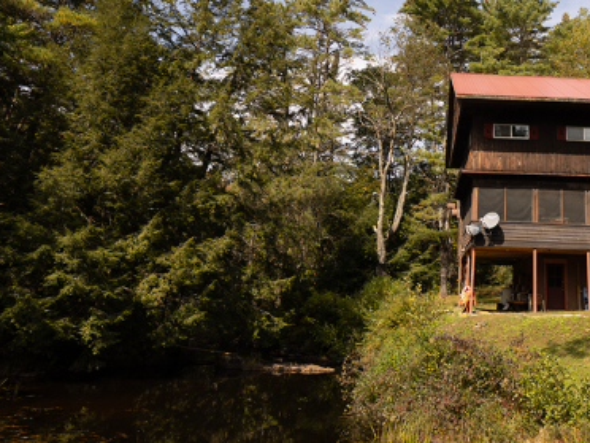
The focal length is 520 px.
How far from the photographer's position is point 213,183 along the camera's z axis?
70.0 ft

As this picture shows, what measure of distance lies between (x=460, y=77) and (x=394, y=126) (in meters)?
9.72

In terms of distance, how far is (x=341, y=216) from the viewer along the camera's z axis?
28.9 metres

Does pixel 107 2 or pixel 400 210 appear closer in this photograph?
pixel 107 2

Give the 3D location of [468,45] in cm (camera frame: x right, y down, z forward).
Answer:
(1279, -1298, 3663)

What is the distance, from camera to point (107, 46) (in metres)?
20.7

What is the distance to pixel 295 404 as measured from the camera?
14085 millimetres

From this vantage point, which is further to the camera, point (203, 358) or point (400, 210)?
point (400, 210)

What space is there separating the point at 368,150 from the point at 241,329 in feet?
69.7

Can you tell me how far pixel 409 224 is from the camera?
33.3 meters

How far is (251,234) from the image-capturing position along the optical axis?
21161 mm

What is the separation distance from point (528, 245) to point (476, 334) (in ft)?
19.5

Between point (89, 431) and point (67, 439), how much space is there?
31.3 inches

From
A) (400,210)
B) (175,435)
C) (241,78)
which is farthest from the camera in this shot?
(400,210)

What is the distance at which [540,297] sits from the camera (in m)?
21.5

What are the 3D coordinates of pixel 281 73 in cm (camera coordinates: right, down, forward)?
(-43, -705, 2564)

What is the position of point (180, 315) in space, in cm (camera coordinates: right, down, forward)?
(-348, 301, 1802)

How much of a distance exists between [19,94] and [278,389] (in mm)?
14304

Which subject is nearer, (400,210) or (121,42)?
(121,42)

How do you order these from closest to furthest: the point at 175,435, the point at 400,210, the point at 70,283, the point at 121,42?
the point at 175,435
the point at 70,283
the point at 121,42
the point at 400,210

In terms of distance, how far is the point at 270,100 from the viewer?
24339mm

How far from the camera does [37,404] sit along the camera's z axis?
14.4 meters

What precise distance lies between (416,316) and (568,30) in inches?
1234
